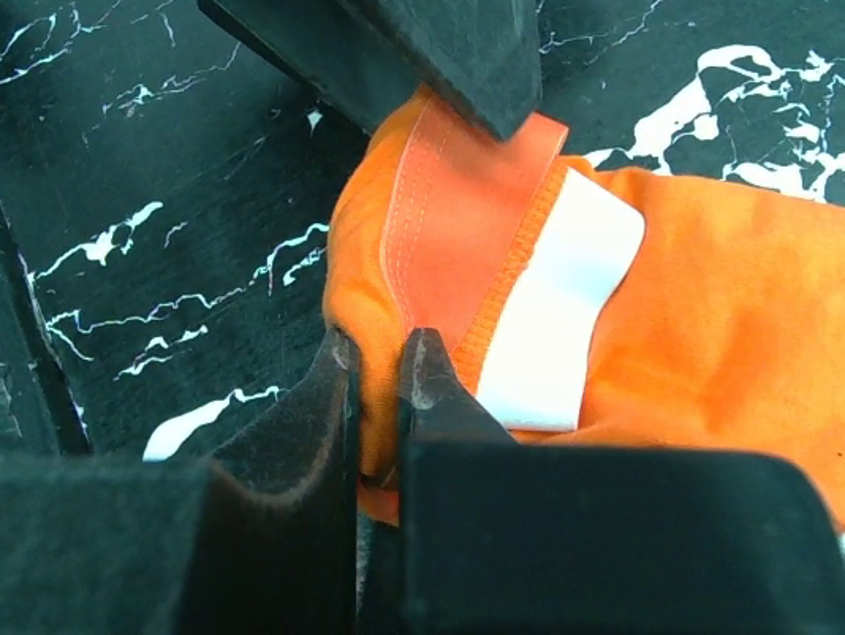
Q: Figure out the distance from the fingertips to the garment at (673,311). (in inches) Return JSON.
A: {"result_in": 2.5}
